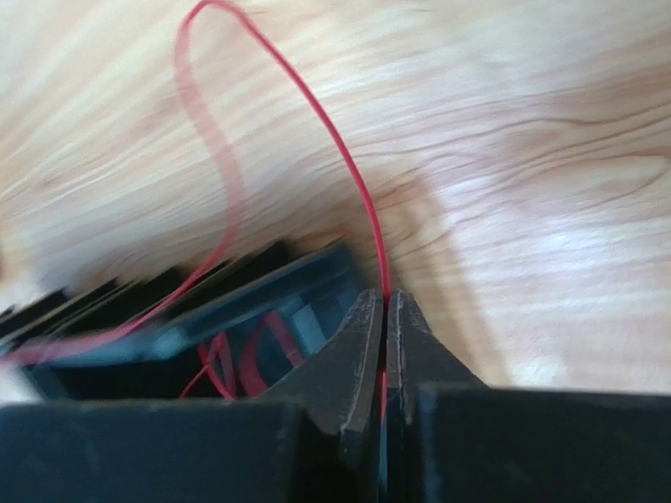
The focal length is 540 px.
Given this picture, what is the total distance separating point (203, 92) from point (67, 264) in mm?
218

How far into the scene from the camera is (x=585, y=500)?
0.03 meters

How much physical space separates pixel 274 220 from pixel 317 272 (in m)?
0.07

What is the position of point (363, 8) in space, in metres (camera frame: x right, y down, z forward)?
(0.009, -0.077, 0.169)

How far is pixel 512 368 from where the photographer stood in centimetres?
20.2

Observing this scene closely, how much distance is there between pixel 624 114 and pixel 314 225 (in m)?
0.13

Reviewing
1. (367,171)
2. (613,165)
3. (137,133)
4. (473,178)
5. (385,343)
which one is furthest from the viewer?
(137,133)

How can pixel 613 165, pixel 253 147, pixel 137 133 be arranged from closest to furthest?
pixel 613 165, pixel 253 147, pixel 137 133

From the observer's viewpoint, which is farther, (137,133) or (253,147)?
(137,133)

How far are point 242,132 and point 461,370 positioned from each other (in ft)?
0.55

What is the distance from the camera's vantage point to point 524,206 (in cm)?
16.8

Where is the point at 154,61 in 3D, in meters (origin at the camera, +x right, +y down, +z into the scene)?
(-0.077, -0.082, 0.238)

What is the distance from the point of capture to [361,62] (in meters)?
0.18

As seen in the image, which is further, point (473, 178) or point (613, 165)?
point (473, 178)

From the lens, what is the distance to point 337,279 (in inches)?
7.43

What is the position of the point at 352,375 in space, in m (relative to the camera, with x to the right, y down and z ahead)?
(0.003, 0.020, 0.086)

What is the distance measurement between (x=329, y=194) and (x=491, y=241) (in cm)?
6.8

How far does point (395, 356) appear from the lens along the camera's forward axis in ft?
0.31

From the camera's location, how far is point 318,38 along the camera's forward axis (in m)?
0.18

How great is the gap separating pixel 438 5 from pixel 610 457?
15.1cm

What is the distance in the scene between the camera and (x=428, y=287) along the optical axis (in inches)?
8.19

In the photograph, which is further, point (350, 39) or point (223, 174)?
point (223, 174)

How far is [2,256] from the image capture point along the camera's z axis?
1.487 feet
